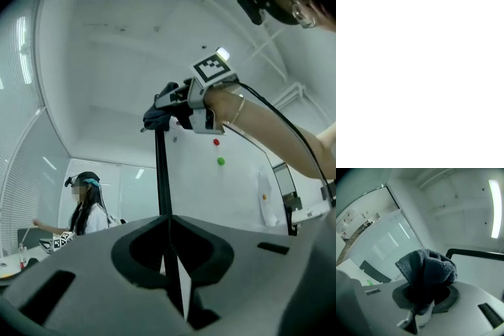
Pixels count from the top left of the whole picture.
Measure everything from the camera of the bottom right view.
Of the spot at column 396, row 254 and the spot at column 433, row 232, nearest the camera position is the spot at column 396, row 254.
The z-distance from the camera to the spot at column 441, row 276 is 0.06 m.
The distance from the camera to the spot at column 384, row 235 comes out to 1.03 m.
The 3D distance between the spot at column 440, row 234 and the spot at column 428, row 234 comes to 0.84 m.
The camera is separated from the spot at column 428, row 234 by 1.76 m.
